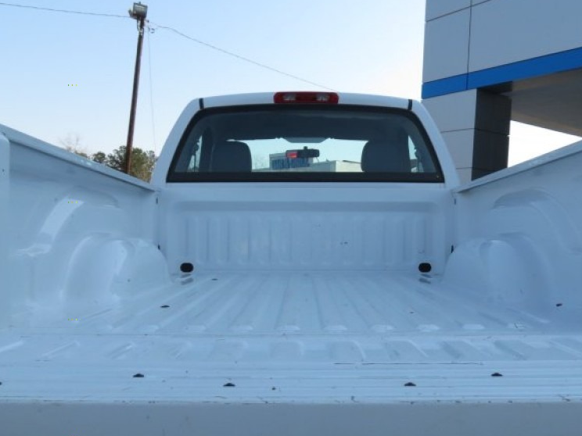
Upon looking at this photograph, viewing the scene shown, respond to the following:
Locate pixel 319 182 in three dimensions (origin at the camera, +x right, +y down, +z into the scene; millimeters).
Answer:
(200, -247, 3709)

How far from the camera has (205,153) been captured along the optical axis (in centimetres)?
398

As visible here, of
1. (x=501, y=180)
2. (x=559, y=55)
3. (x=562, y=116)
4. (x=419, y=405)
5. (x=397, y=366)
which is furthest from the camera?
(x=562, y=116)

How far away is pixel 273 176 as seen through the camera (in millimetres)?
3735

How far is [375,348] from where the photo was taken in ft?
5.89

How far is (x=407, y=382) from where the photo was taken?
1.40 meters

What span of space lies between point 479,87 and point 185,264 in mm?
10422

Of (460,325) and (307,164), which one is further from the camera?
(307,164)

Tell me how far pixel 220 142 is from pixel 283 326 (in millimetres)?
2136

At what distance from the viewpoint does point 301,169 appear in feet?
12.7

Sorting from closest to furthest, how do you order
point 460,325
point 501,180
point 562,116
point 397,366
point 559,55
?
point 397,366, point 460,325, point 501,180, point 559,55, point 562,116

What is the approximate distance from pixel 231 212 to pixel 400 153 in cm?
132

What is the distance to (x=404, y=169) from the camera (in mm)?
3858

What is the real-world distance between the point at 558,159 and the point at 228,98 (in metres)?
2.28

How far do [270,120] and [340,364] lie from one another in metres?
2.60

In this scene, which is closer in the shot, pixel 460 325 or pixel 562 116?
pixel 460 325

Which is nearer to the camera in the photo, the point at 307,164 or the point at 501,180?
the point at 501,180

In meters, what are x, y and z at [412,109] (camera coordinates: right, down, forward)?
(0.87, -0.78, 3.81)

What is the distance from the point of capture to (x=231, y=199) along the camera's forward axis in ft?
11.7

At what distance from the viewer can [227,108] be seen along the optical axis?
381 cm

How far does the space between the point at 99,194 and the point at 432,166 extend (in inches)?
87.1

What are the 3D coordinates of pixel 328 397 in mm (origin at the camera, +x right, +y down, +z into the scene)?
(92, 442, 1304)

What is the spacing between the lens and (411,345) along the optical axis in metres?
1.83
